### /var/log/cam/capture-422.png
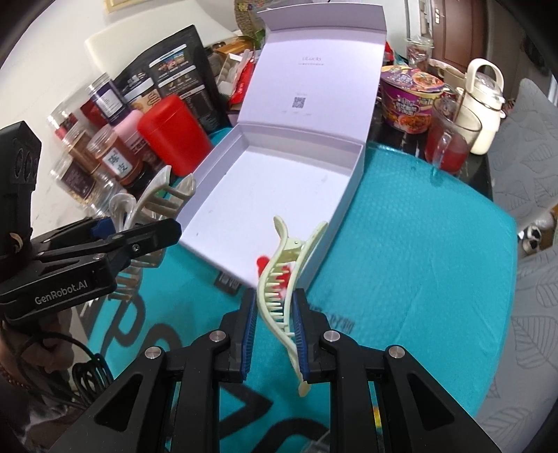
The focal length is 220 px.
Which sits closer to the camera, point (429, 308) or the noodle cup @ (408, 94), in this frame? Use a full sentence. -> Between point (429, 308) and the noodle cup @ (408, 94), the one that comes first in depth is point (429, 308).
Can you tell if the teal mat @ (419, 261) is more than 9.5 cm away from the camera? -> yes
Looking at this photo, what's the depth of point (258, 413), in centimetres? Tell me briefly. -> The z-distance from the camera to point (258, 413) is 18.9 cm.
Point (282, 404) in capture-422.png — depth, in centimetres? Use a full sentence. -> Looking through the camera, point (282, 404) in capture-422.png is about 19.0 cm away.
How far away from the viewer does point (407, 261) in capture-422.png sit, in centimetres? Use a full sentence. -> Point (407, 261) in capture-422.png appears at a camera distance of 22.5 cm.
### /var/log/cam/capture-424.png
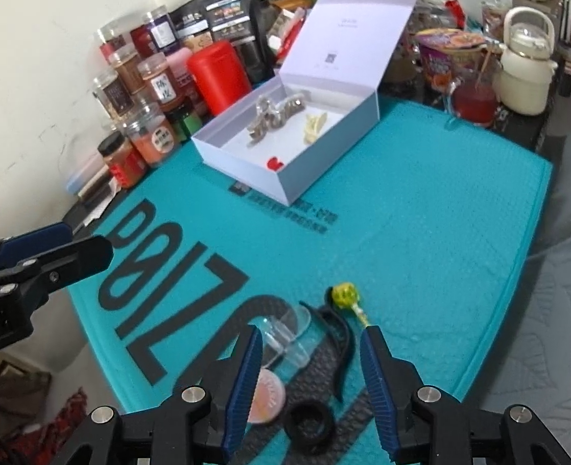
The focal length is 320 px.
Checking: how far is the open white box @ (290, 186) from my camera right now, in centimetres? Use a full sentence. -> From the lens, the open white box @ (290, 186) is about 40.7 cm away.
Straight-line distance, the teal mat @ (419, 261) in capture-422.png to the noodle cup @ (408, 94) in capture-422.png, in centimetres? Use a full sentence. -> The estimated distance from the noodle cup @ (408, 94) in capture-422.png to the teal mat @ (419, 261) in capture-422.png is 27.5 cm.
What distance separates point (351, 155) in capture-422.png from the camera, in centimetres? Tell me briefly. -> The depth of point (351, 155) in capture-422.png is 27.7 cm.
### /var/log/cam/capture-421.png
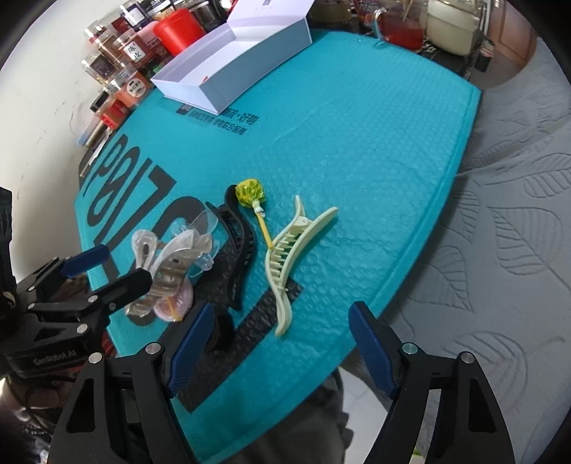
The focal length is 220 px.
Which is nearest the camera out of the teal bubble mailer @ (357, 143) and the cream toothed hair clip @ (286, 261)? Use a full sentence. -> Between the teal bubble mailer @ (357, 143) and the cream toothed hair clip @ (286, 261), the one that comes first in depth is the cream toothed hair clip.
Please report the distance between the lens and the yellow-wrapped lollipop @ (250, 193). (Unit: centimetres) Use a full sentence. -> The yellow-wrapped lollipop @ (250, 193) lies at roughly 18.2 cm from the camera.
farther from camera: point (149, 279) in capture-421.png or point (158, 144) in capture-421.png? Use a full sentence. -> Between point (158, 144) in capture-421.png and point (149, 279) in capture-421.png, the one that lies farther from the camera is point (158, 144) in capture-421.png.
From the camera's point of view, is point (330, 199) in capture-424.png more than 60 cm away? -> no
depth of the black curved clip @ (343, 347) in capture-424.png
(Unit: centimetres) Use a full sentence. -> The distance between the lens and the black curved clip @ (343, 347) in capture-424.png is 27.4 cm.
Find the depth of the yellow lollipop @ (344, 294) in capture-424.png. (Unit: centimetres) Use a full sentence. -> The yellow lollipop @ (344, 294) in capture-424.png sits 29.4 cm from the camera.
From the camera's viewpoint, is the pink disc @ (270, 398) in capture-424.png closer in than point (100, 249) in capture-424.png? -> no
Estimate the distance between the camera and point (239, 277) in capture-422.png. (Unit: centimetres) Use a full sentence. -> The estimated depth of point (239, 277) in capture-422.png from the camera is 26.9 cm.
